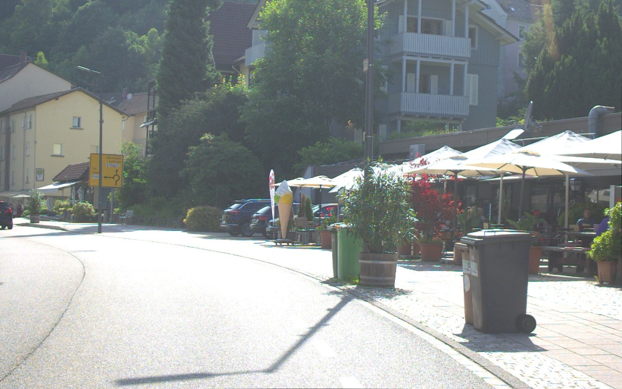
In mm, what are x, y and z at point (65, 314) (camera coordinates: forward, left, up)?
(13194, 2888, -1468)

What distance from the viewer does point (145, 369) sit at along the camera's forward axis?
9243 mm

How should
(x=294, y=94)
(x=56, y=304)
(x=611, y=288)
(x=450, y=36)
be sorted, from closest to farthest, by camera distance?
(x=56, y=304) → (x=611, y=288) → (x=450, y=36) → (x=294, y=94)

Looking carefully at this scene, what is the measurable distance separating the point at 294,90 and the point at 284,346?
47.6 metres

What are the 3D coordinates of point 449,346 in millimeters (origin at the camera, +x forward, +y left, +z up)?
(10744, -1362, -1493)

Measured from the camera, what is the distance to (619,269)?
59.0ft

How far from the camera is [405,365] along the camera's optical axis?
30.8 feet

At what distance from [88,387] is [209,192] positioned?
48259 mm

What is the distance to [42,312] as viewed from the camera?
44.2ft

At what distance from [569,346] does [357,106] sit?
45986 millimetres

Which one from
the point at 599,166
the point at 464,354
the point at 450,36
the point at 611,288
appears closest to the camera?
the point at 464,354

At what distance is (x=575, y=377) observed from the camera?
29.3ft

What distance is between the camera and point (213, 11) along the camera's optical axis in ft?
228

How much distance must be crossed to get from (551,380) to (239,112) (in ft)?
173

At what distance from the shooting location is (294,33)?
57303mm

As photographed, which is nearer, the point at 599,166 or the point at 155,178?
the point at 599,166

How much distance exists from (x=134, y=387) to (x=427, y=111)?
2068 inches

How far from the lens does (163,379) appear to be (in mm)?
8661

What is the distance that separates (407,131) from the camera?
51.7 m

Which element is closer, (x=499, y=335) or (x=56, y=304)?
(x=499, y=335)

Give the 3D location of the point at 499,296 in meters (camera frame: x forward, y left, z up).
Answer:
(11.27, -1.94, -1.07)

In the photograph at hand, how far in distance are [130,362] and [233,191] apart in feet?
139

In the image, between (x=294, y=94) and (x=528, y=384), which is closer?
(x=528, y=384)
